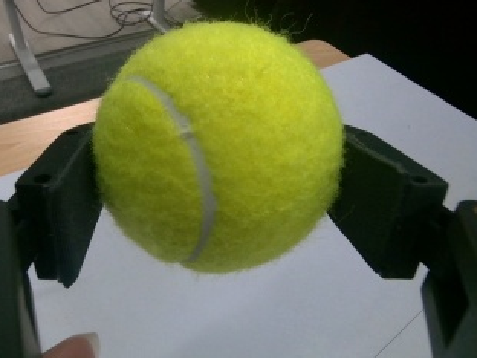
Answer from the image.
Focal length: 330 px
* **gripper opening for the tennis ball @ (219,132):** 67mm
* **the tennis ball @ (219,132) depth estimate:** 76mm
